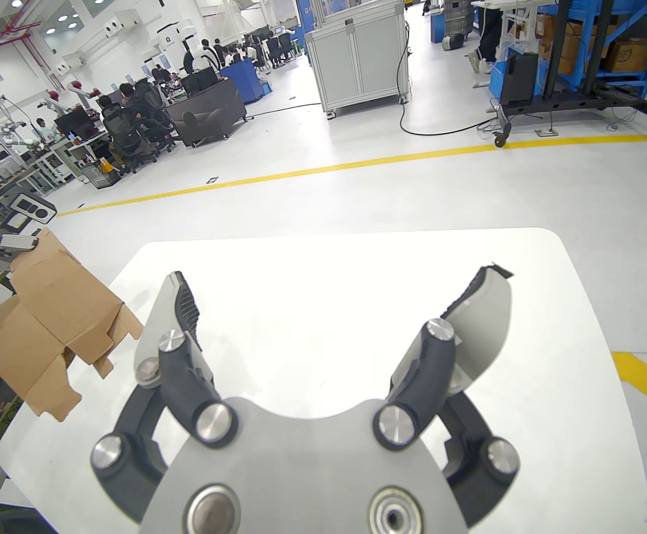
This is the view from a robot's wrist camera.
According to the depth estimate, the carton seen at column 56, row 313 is 0.28 metres from the camera.
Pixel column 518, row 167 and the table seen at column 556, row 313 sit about 1.56 metres from each other.
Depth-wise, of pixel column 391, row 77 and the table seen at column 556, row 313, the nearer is the table seen at column 556, row 313.
